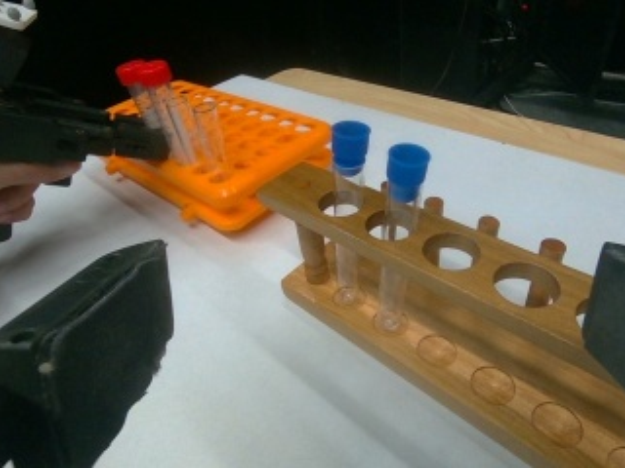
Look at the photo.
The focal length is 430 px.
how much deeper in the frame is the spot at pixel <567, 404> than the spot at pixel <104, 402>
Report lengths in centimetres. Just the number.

11.5

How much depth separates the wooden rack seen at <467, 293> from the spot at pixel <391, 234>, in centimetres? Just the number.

3.1

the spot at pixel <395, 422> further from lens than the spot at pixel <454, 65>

no

